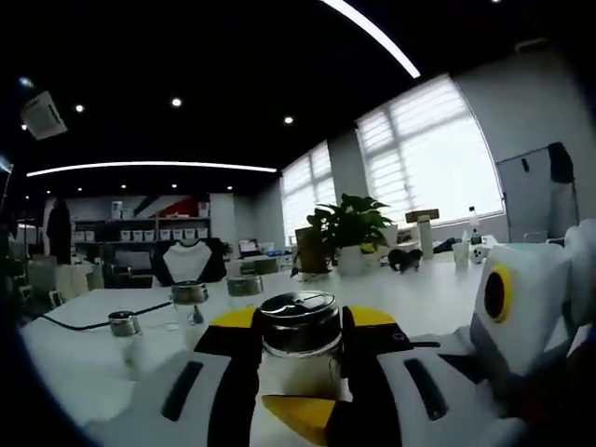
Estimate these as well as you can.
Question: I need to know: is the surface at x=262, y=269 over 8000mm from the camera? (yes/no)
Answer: No.

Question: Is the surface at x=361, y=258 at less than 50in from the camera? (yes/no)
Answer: Yes.

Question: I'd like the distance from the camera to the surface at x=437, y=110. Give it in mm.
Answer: 1662mm or so.

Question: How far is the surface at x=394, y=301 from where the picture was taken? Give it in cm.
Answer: Roughly 40.0cm from the viewpoint.

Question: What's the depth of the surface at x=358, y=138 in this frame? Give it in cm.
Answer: Somewhere near 266.4cm.

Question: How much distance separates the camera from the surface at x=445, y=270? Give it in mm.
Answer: The camera is 540mm from the surface at x=445, y=270.

